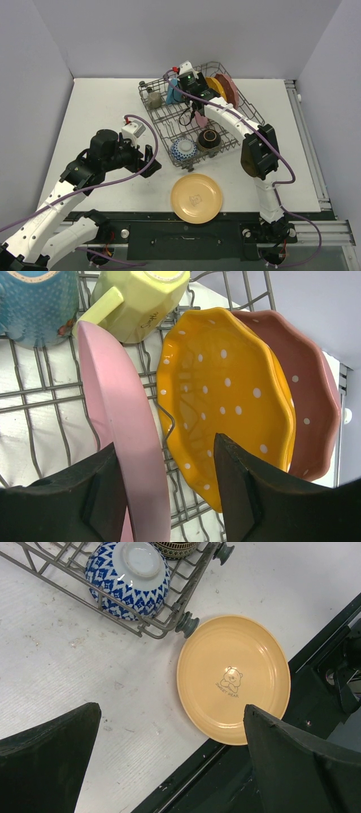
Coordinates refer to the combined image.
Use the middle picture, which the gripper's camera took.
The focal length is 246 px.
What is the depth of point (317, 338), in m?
0.479
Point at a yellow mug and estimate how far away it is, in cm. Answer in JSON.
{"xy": [144, 299], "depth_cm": 21.3}
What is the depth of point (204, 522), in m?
0.344
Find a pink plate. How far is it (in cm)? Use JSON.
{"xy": [127, 423], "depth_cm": 10.9}
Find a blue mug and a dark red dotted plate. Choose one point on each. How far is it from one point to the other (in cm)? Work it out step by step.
Blue mug: pixel (26, 305), depth: about 18.6 cm
Dark red dotted plate: pixel (308, 395), depth: about 19.9 cm
Offset across the image: about 23.3 cm
Depth offset = 19.9 - 18.6 = 1.3 cm
Distance = sqrt(offset across the image^2 + depth offset^2) = sqrt(23.3^2 + 1.3^2) = 23.3 cm
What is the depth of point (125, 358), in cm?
12.8
